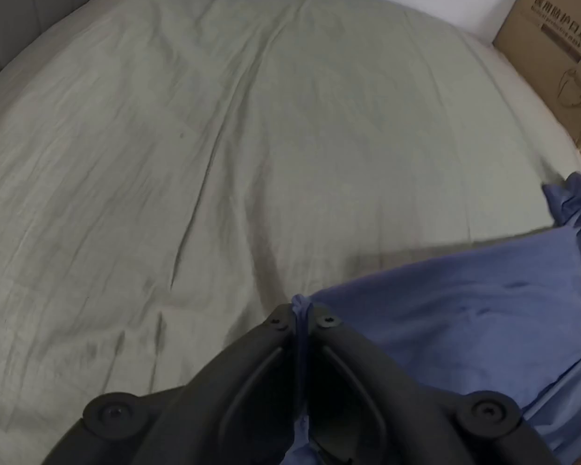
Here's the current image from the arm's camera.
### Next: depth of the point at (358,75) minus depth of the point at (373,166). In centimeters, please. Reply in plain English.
By about 6.9 cm.

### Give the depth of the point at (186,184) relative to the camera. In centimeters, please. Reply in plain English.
It's about 20.0 cm away.

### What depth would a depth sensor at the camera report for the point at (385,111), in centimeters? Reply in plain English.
28.0 cm or so.

